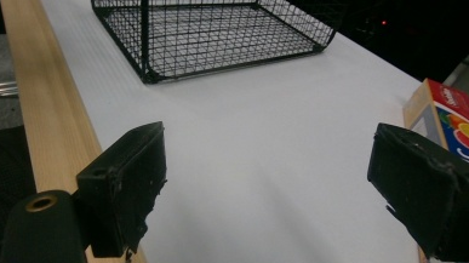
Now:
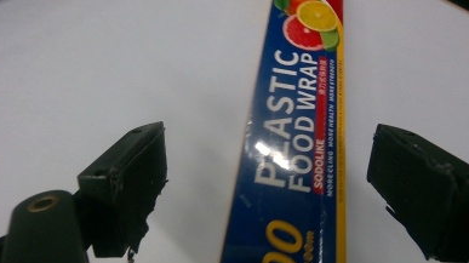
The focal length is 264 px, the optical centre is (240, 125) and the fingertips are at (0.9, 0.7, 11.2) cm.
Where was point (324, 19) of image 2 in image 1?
out of view
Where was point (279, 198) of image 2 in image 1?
out of view
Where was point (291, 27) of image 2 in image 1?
[460, 136]
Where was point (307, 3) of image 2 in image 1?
[463, 124]
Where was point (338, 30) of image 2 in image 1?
out of view
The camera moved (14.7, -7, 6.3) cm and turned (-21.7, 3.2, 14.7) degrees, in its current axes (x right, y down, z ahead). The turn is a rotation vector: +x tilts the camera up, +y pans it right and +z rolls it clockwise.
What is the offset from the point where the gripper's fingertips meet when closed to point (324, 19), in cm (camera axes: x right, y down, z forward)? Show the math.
In image 1: out of view, so can't triangulate
Estimated depth: about 18.1 cm
Right of the camera = (x - centre x) * depth / focal length = (324 - 240) * 18.1 / 264 = 5.8 cm
Down from the camera = (y - centre y) * depth / focal length = (19 - 125) * 18.1 / 264 = -7.3 cm
Offset = (right, down, depth) - fingertips = (5.8, -7.3, 18.1) - (0.9, 0.7, 11.2) = (4.9, -8.0, 6.9) cm
Between the fingers? no
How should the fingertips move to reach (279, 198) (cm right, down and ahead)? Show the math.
In image 1: out of view, so can't triangulate
Estimated depth: about 12.0 cm
Right of the camera = (x - centre x) * depth / focal length = (279 - 240) * 12.0 / 264 = 1.8 cm
Down from the camera = (y - centre y) * depth / focal length = (198 - 125) * 12.0 / 264 = 3.3 cm
Offset = (right, down, depth) - fingertips = (1.8, 3.3, 12.0) - (0.9, 0.7, 11.2) = (0.9, 2.6, 0.8) cm
Between the fingers? no
